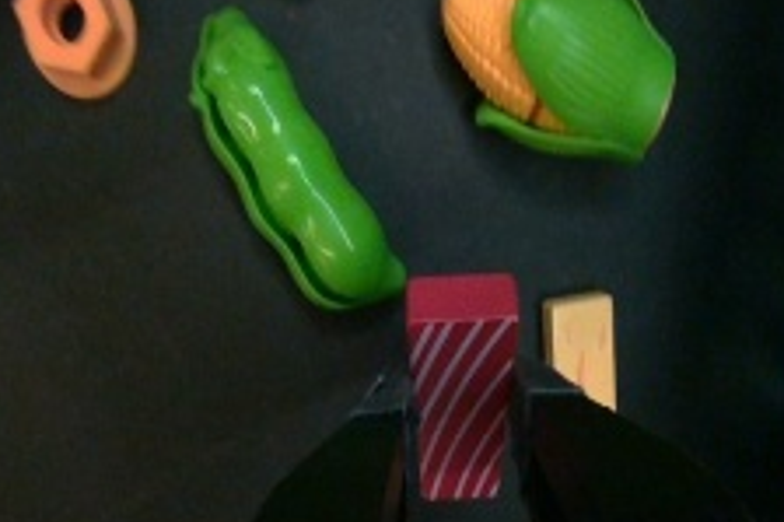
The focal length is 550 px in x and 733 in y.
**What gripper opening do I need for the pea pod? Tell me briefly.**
Something like 3.1 cm.

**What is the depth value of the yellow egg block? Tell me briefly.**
Estimated at 20.8 cm.

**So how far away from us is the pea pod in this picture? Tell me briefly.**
16.7 cm.

